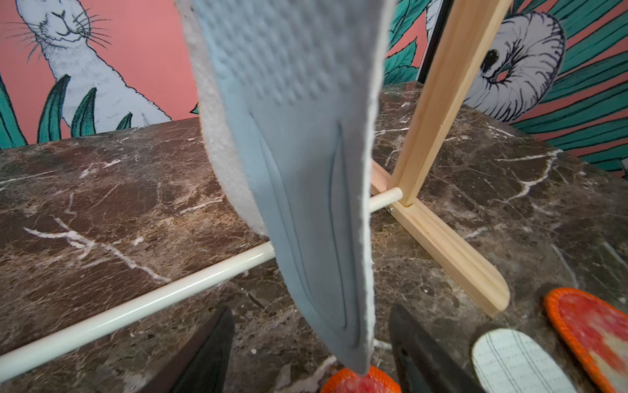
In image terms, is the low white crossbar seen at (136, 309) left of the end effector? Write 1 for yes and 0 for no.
1

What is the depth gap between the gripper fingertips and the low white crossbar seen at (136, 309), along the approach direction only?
Something like 32 mm.

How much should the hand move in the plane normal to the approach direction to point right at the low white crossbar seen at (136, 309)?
Shift 111 mm left and 41 mm down.

